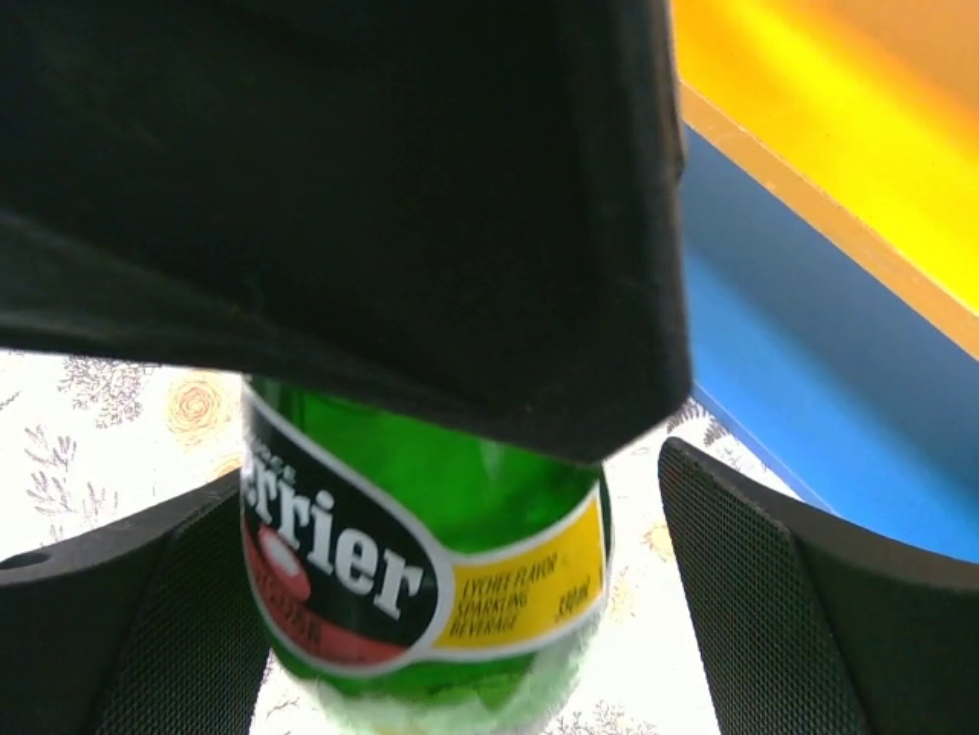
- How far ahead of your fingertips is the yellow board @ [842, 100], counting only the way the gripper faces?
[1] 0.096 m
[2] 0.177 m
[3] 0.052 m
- [1]
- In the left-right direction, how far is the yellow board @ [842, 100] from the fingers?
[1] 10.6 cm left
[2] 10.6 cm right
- [2]
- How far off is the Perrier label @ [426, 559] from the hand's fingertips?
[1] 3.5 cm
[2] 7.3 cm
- [2]
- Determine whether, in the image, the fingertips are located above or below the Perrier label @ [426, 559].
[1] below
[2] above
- [2]
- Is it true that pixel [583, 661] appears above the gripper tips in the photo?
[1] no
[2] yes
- [1]
